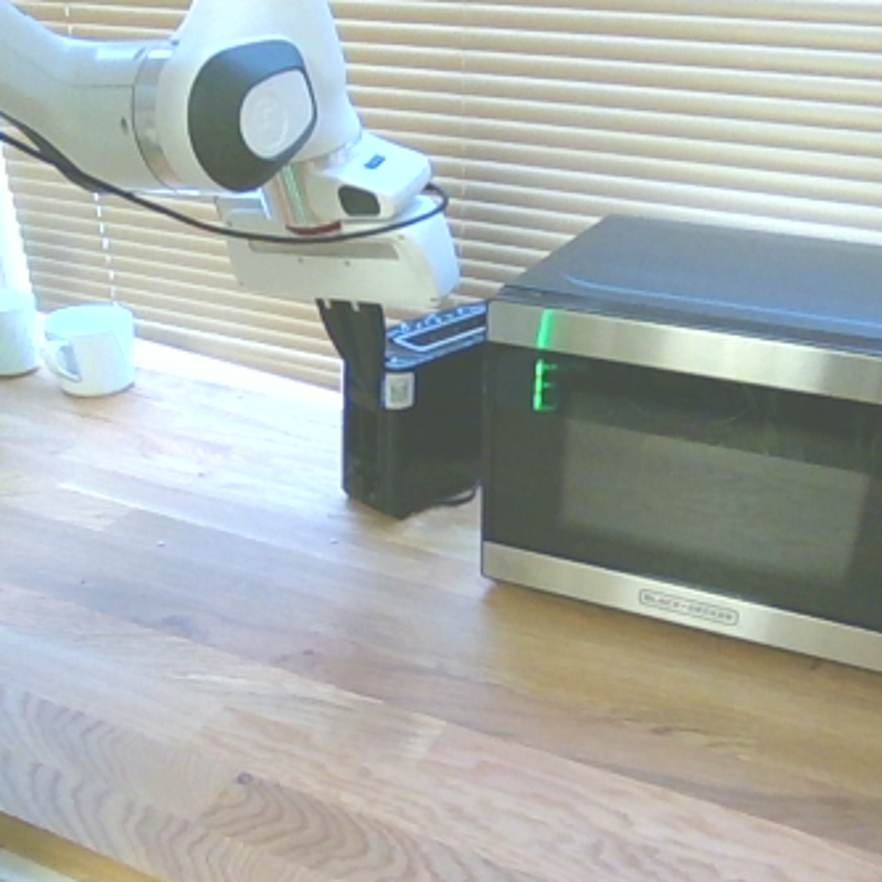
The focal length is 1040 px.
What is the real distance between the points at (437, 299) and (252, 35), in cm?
21.8
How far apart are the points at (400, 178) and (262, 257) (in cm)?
15.3
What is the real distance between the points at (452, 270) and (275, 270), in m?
0.153
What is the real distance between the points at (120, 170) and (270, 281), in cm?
18.4
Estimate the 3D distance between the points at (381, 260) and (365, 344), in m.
0.093
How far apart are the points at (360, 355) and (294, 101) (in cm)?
24.2
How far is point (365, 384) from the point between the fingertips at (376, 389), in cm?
1.6
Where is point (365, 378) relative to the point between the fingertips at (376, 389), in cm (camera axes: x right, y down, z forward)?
-0.7, -0.6, -1.8
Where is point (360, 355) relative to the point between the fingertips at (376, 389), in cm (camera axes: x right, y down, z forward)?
-1.0, -2.3, -3.5
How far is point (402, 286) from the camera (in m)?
0.782
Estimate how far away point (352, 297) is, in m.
0.813
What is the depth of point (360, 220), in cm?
73.8
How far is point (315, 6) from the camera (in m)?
0.675
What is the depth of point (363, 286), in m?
0.800
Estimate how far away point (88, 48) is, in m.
0.662
